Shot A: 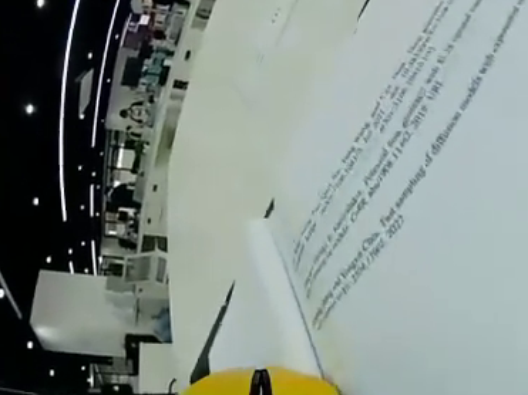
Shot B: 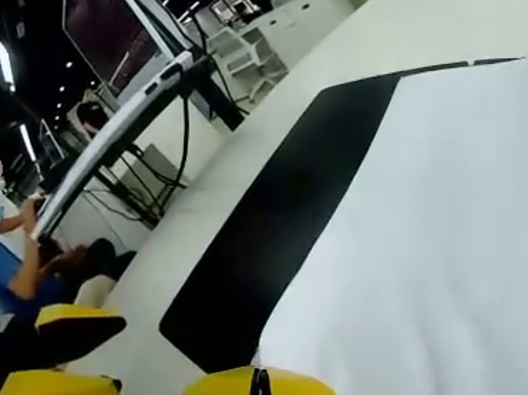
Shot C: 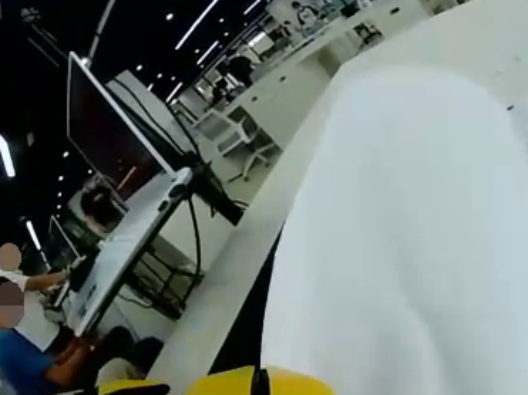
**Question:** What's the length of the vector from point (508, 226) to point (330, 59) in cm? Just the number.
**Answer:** 311.2

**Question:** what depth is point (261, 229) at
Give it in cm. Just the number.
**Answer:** 43.1

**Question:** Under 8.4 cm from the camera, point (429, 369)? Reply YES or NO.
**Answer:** NO

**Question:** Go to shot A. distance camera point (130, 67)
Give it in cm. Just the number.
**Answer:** 460.1

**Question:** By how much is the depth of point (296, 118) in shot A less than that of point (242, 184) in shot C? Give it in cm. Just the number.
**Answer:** 308.8

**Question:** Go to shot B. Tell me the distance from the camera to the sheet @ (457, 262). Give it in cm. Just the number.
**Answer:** 11.1

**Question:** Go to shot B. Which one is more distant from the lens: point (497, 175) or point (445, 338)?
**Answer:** point (497, 175)

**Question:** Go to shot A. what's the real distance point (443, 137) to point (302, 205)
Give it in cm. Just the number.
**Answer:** 8.3

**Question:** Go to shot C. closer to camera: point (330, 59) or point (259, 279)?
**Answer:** point (259, 279)

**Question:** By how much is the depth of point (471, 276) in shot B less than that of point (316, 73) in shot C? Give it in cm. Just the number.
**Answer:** 239.1

